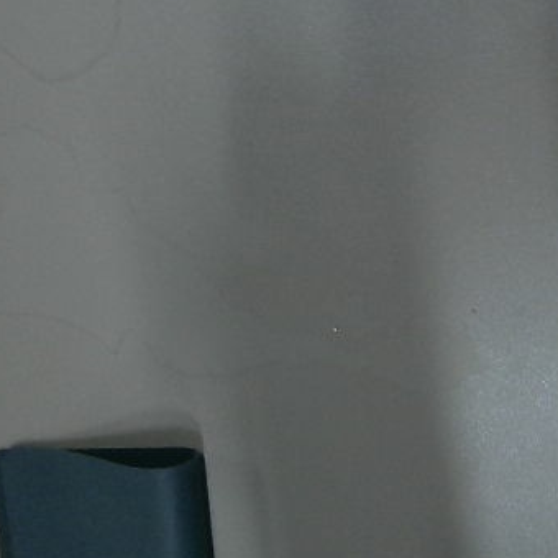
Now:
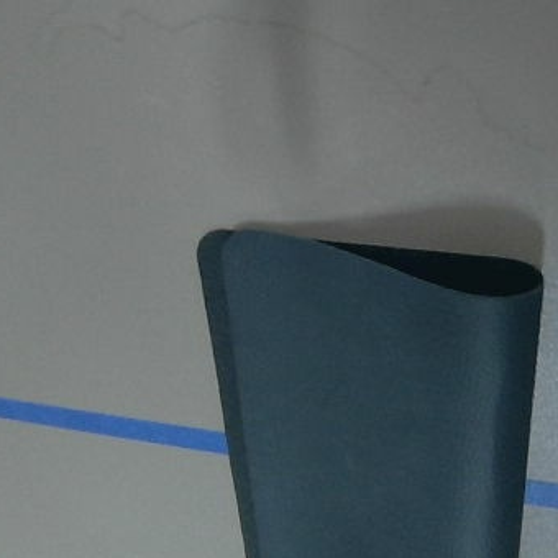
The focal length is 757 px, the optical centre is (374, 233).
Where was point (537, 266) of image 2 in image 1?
[197, 449]
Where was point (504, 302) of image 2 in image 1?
[172, 472]
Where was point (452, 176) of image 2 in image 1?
[142, 397]
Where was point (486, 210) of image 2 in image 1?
[165, 417]
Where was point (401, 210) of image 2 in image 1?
[114, 423]
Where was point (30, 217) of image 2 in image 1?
out of view
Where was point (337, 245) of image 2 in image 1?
[77, 451]
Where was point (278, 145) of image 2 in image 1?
[35, 388]
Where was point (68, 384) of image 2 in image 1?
out of view
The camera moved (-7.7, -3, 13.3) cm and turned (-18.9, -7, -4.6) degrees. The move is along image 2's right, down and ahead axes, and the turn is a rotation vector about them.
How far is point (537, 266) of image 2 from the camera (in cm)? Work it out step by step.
Match in image 1: (197, 449)
Lens distortion: small
Without the rotation = (197, 449) rotated by (18.9, 7, 4.6) degrees = (291, 182)
Disparity in x = 291 - 537 = -246 px
Pixels from centre = 291 - 374 = -83 px
Depth = (focal length * move right - pixels from centre * move ahead) / disparity = (757 * (-7.7) - (-83) * 13.3) / (-246) = (-5828.9 - (-1103.9)) / (-246) = -4725 / (-246) = 19.2 cm
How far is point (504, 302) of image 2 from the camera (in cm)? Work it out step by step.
Match in image 1: (172, 472)
Lens distortion: small
Without the rotation = (172, 472) rotated by (18.9, 7, 4.6) degrees = (268, 200)
Disparity in x = 268 - 504 = -236 px
Pixels from centre = 268 - 374 = -106 px
Depth = (focal length * move right - pixels from centre * move ahead) / disparity = (757 * (-7.7) - (-106) * 13.3) / (-236) = (-5828.9 - (-1409.8)) / (-236) = -4419.1 / (-236) = 18.7 cm
